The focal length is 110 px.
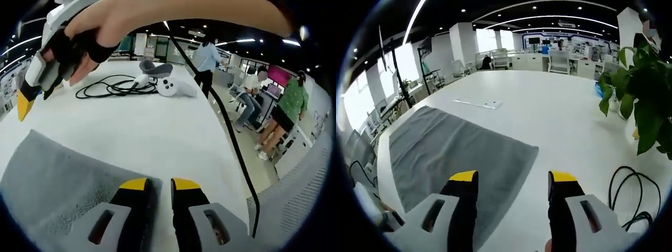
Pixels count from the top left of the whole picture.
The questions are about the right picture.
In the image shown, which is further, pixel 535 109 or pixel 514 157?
pixel 535 109

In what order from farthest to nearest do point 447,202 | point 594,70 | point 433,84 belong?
point 433,84
point 594,70
point 447,202

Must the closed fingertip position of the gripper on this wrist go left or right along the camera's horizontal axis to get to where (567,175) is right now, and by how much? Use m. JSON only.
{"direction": "right", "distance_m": 0.041}

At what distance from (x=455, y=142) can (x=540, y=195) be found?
24.9cm

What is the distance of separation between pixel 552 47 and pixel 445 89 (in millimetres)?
2989

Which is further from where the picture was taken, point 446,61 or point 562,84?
point 446,61

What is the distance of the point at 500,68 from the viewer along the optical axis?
269.6 centimetres

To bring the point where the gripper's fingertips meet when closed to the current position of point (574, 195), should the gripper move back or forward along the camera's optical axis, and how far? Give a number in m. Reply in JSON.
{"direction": "back", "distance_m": 0.071}

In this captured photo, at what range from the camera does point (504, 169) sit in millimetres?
207

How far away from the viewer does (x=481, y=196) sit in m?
0.163

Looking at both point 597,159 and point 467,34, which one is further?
point 467,34

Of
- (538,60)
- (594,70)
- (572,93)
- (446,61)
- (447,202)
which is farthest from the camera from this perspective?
(446,61)

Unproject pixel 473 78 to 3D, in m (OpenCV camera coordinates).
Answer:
(-0.306, -0.366, 0.851)

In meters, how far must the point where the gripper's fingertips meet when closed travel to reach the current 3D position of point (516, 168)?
0.085

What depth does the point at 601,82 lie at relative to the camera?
0.252 metres

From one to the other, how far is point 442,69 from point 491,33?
11.103 feet

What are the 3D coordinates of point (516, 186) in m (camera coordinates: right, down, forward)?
(0.012, 0.113, 0.176)

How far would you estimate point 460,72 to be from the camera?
2.954 metres

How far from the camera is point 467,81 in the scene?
830mm

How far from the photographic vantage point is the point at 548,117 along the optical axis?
321mm

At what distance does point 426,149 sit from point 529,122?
0.325 metres

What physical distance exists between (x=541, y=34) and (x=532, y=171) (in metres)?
7.478

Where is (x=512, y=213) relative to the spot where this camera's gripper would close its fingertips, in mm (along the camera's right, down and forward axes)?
(-7, 92, 8)

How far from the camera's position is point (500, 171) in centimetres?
20.3

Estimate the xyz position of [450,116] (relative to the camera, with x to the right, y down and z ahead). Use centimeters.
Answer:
(-23.5, -2.3, 39.2)

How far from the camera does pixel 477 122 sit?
345 mm

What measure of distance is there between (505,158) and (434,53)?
532.9cm
